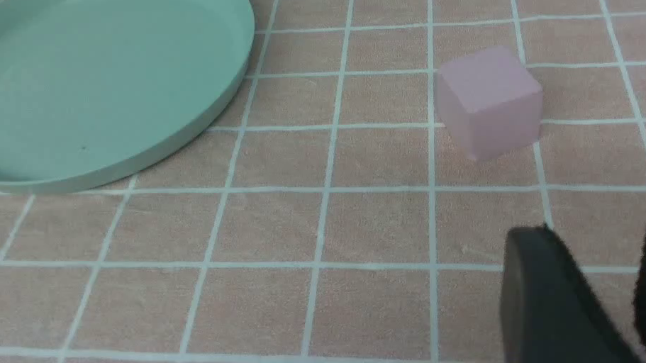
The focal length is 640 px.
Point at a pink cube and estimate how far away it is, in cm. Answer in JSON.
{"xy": [489, 101], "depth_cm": 27.2}
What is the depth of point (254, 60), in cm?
36.6
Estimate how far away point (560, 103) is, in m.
0.31
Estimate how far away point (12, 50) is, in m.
0.40
